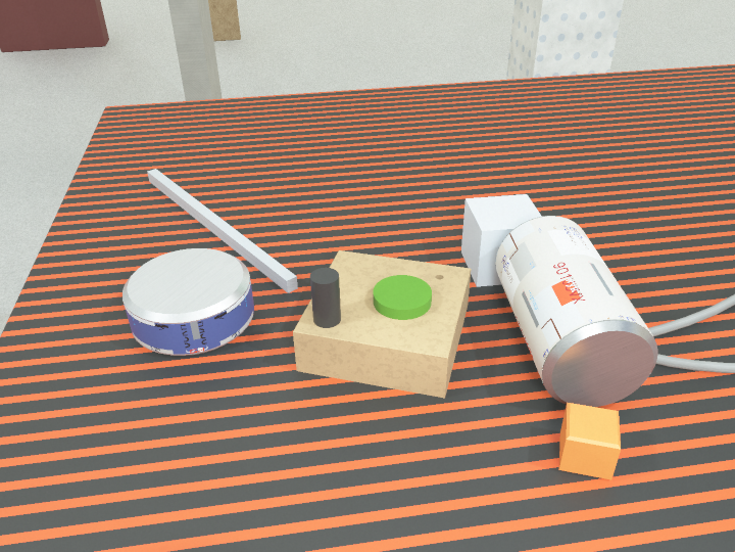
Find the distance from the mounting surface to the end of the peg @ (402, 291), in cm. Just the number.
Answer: 0.8
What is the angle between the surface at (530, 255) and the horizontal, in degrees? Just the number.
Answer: 40
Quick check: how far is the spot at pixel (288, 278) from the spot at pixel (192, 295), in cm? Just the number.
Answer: 8.0
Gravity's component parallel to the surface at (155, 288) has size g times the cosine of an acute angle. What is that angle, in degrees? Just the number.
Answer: 90
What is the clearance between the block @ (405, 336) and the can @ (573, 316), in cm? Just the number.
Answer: 2.0
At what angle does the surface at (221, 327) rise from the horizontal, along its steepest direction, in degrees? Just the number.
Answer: 90
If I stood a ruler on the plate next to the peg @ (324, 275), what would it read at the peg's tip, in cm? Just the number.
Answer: 3.3
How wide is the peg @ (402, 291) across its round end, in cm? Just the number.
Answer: 3.8
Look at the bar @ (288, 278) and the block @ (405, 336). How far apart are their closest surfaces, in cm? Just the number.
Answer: 3.0
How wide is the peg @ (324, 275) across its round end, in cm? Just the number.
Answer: 1.7
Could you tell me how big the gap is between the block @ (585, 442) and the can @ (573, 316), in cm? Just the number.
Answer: 1.5
